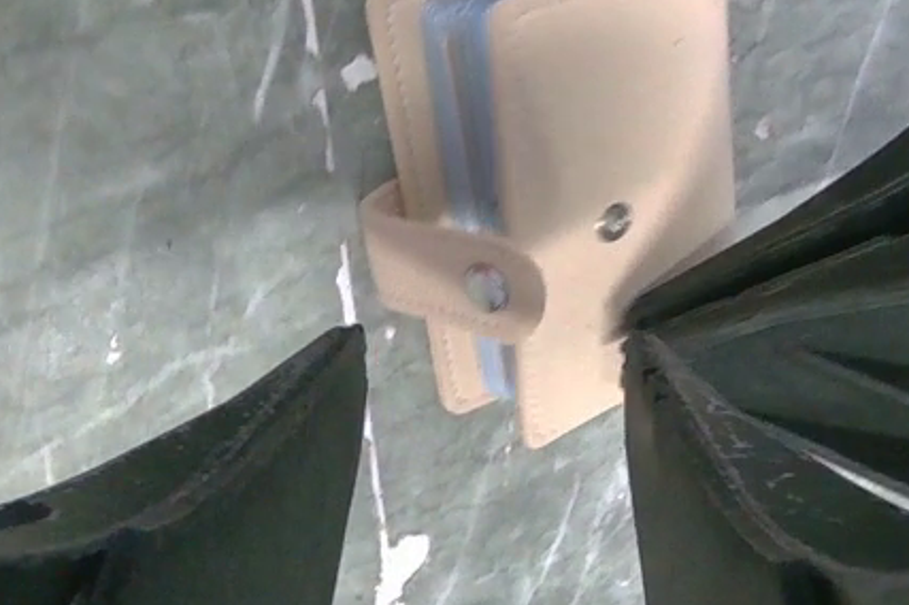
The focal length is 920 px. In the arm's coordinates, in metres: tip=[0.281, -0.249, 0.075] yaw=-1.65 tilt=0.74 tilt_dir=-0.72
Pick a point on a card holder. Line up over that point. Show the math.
Card holder: pixel (548, 47)
Spot straight below the gripper: (389, 260)
Gap right in the image: about 0.028 m
Gap up in the image: about 0.043 m
Image right, in the arm's axes = (cos(yaw), sin(yaw)) = (cos(-1.65), sin(-1.65)) = (-0.079, -0.997)
Image up, in the arm's axes = (-sin(yaw), cos(yaw)) = (0.997, -0.079)
Move = gap right * image right + gap up * image up = 0.028 * (-0.079, -0.997) + 0.043 * (0.997, -0.079) = (0.041, -0.031) m
Target = tip + move = (0.281, -0.249) + (0.041, -0.031) = (0.322, -0.280) m
Length of the move = sqrt(0.041^2 + (-0.031)^2) = 0.051 m
Lined up before the move (within 0.02 m)? 0.051 >= 0.02, so no
